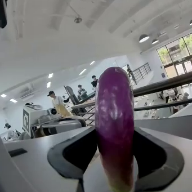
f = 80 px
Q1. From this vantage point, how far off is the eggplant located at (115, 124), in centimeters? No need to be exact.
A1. 8 cm

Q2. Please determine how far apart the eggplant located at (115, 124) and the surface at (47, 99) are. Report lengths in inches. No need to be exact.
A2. 265 in

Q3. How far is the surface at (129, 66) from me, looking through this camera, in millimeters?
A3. 5199 mm

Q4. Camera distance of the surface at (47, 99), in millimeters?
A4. 5838 mm

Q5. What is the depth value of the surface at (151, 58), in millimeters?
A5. 5402 mm

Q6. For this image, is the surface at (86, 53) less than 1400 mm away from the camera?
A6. No

